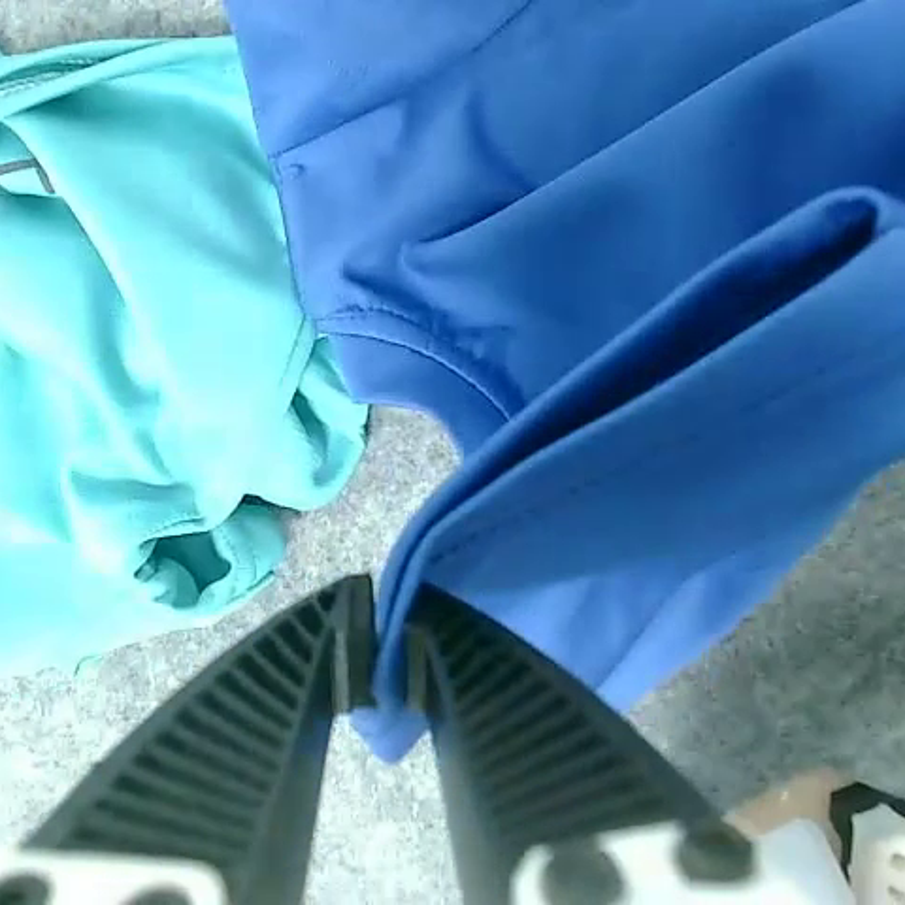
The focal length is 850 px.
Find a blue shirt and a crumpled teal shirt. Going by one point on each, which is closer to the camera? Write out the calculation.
Blue shirt: pixel (643, 285), depth ≈ 20.2 cm
Crumpled teal shirt: pixel (76, 413), depth ≈ 22.9 cm
Compare the depths: 20.2 < 22.9
Closer to the camera: blue shirt
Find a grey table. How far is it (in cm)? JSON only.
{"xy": [887, 623], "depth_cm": 22.9}
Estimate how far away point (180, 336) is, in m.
0.214
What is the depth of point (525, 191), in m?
0.210
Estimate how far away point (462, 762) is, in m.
0.094
